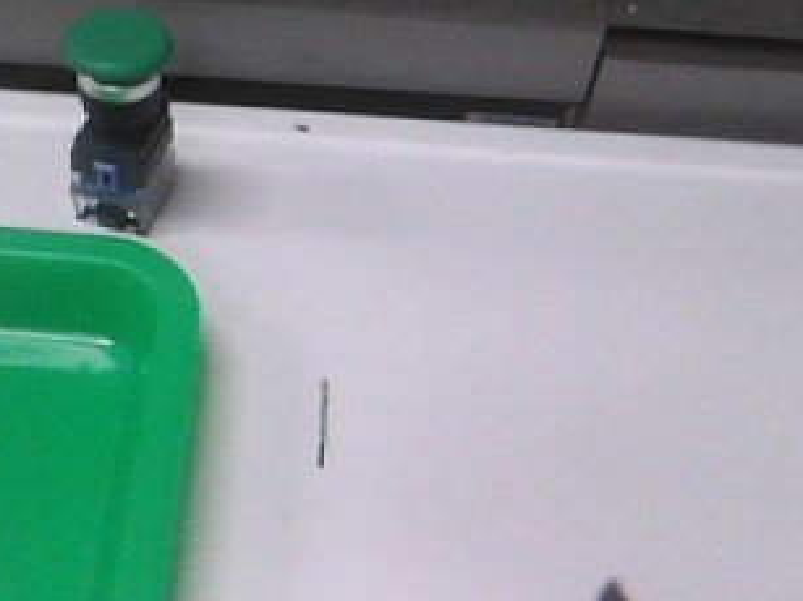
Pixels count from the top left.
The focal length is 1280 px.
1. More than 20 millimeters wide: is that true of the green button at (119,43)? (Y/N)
Y
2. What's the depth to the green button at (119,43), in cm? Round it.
Looks like 44 centimeters.
